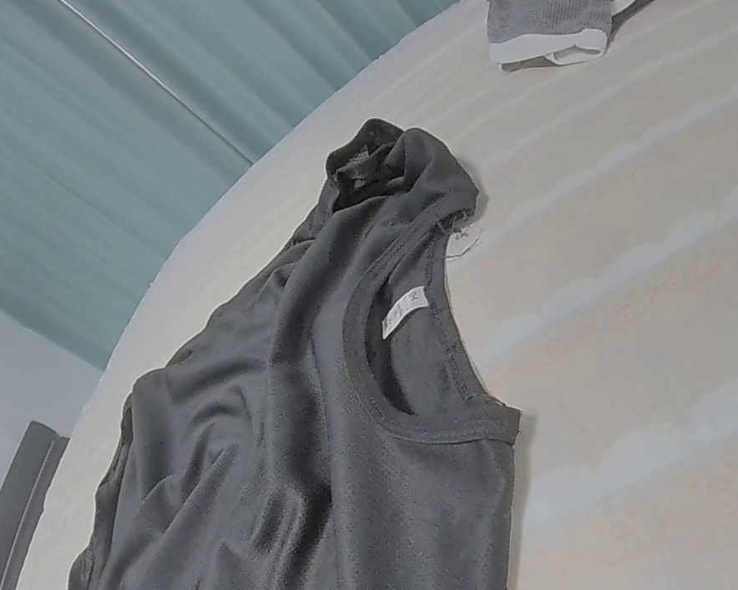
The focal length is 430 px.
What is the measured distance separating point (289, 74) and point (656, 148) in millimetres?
1626

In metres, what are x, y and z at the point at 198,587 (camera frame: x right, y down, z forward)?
(-0.095, 0.144, 0.186)

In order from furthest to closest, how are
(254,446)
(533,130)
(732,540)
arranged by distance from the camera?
(533,130) > (254,446) > (732,540)

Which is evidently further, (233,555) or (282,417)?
(282,417)

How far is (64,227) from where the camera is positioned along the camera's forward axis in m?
1.931

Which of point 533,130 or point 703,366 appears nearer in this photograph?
point 703,366

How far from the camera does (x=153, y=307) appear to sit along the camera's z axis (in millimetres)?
1045

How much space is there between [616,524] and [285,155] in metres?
1.032

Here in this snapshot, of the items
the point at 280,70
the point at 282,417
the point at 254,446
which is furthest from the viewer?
the point at 280,70

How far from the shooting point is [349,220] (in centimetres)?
34.7

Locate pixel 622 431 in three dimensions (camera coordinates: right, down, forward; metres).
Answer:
(0.076, 0.038, 0.112)

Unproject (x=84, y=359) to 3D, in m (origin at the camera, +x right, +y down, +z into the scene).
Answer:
(-1.743, 0.292, 2.449)

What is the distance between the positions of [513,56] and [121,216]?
197.8 cm

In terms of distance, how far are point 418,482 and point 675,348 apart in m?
0.100

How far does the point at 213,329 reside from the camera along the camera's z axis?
446mm

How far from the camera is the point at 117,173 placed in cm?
179.4

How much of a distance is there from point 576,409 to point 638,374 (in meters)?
0.023

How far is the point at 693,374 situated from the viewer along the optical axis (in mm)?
108

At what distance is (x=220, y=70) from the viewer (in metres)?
1.566

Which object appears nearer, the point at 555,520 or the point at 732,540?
the point at 732,540

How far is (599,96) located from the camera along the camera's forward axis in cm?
26.3

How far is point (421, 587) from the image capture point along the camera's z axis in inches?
4.49

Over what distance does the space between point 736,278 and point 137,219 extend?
85.98 inches
